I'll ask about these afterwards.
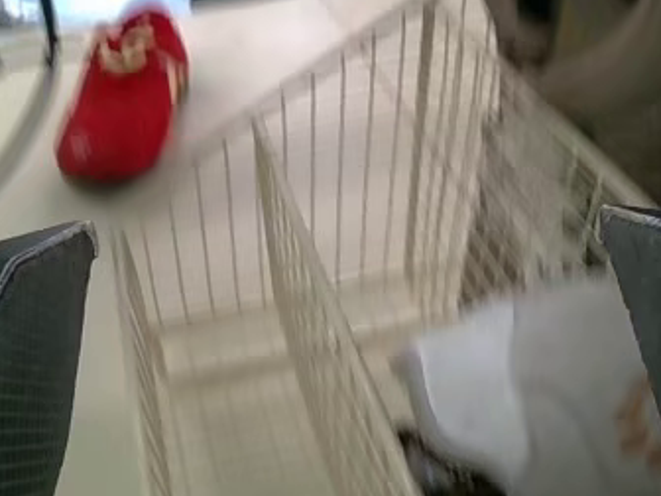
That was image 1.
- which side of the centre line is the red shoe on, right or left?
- left
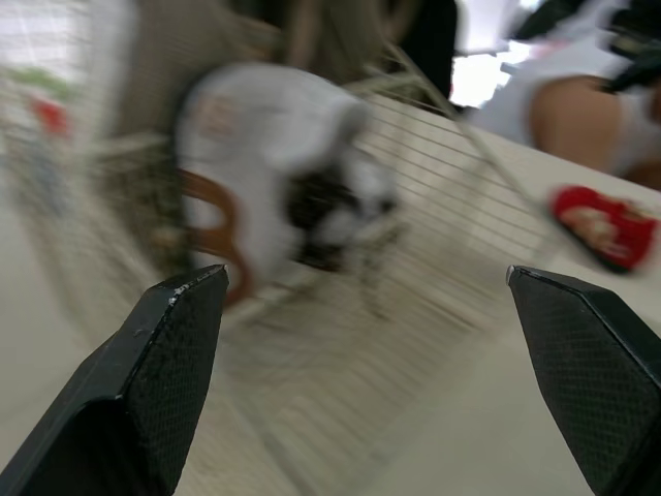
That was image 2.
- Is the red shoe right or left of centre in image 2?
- right
